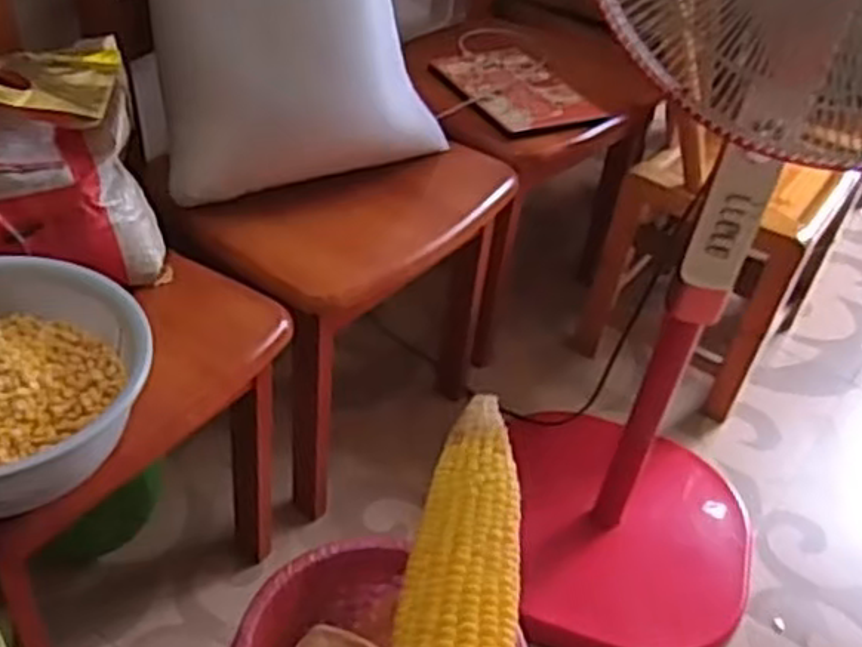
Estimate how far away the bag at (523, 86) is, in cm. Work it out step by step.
Edge pixels: (432, 62), (615, 119)
Real span ~ 28.8 cm
Span in pixels = sqrt((615 - 432)**2 + (119 - 62)**2) = 192 px
Focal length ~ 940 px
Distance from the camera = focal length * real span / span in pixels = 940 * 28.8 / 192 = 141.0 cm
